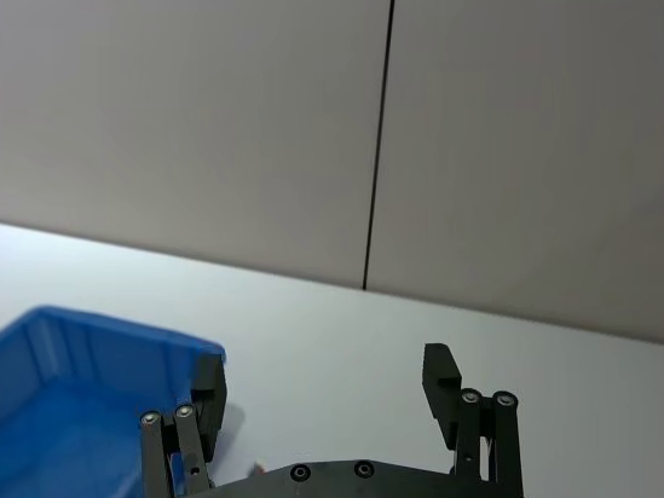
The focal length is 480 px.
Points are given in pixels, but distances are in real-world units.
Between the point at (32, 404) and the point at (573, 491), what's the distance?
About 16.9 in.
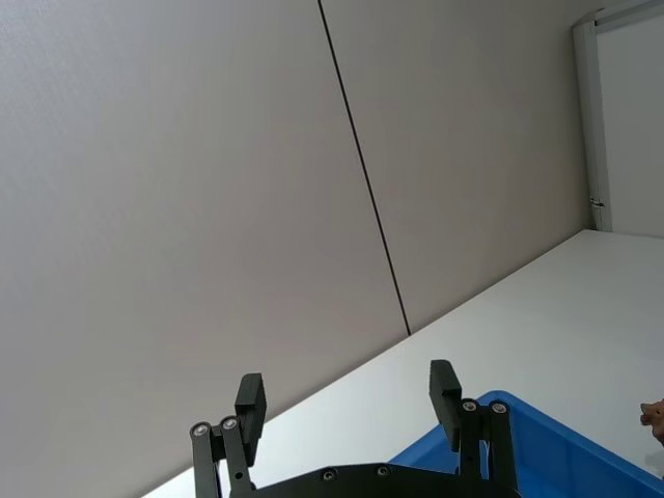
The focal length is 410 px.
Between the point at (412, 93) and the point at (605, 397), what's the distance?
About 16.6 in.
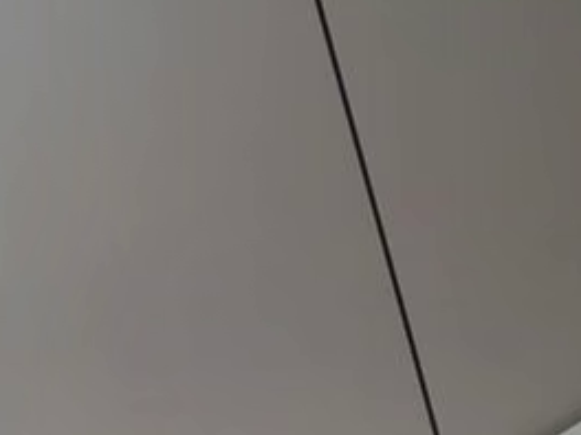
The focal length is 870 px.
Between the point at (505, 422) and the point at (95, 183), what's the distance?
About 13.4 in.
